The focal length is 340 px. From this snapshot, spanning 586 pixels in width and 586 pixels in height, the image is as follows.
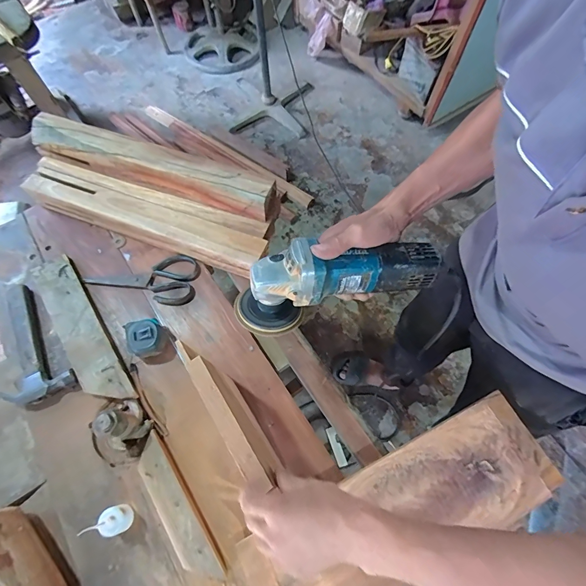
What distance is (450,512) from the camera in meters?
0.497

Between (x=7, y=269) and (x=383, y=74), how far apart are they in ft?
6.253

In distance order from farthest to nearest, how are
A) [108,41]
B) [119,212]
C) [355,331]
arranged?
[108,41], [355,331], [119,212]

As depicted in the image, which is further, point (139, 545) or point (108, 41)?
point (108, 41)

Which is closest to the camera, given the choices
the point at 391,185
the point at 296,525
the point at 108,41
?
the point at 296,525

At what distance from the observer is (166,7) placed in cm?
197.5

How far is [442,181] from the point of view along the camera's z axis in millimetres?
427

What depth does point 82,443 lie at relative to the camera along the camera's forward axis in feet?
1.858

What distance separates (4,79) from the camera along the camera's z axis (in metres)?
1.588

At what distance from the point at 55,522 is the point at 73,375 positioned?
22.1 centimetres

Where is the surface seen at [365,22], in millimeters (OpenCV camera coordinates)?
(365, -1365, 1724)

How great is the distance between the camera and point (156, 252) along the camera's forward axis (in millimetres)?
714

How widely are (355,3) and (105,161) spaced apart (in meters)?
1.723

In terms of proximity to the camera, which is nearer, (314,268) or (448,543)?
(448,543)

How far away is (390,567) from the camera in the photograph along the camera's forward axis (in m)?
0.298

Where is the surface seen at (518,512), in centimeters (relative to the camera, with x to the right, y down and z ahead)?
(32.9, 31.9, 49.9)

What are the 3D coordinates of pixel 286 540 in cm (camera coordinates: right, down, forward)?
(-0.6, 23.6, 32.7)

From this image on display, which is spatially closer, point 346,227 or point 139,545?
point 346,227

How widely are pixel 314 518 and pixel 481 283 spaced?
40.9 centimetres

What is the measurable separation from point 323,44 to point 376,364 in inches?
72.11

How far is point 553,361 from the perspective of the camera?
1.613 ft

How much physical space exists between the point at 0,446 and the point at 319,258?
24.61 inches

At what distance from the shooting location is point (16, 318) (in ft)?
2.096
